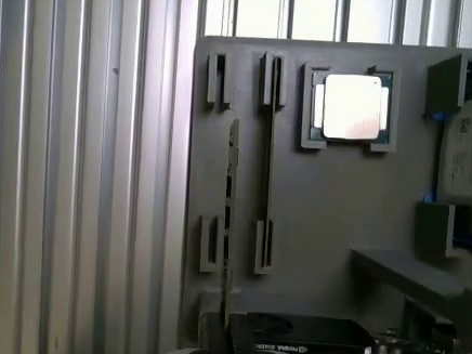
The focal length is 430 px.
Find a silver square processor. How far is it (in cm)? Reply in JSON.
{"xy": [352, 110], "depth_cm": 28.1}
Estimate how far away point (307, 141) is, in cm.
28.5
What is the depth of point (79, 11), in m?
0.298
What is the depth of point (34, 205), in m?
0.306
